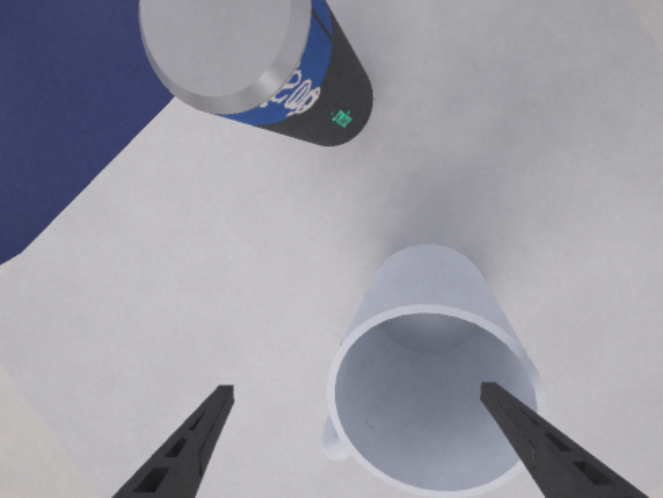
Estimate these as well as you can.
From the camera's point of view, which is nearer: point (606, 246) or the can at (258, 59)?
A. point (606, 246)
B. the can at (258, 59)
B. the can at (258, 59)
Which one is more distant from the lens: point (22, 57) or the mug at (427, 379)?
A. the mug at (427, 379)
B. point (22, 57)
B. point (22, 57)
Distance, the mug at (427, 379) to the can at (258, 59)?
A. 182 mm
B. 92 mm
C. 46 mm
D. 23 mm
A. 182 mm
Distance of point (614, 414) from the lens?
A. 222 mm
B. 365 mm
A. 222 mm
Which is nearer to the camera, would you say: point (471, 234) or point (14, 365)?
A. point (471, 234)
B. point (14, 365)
A. point (471, 234)
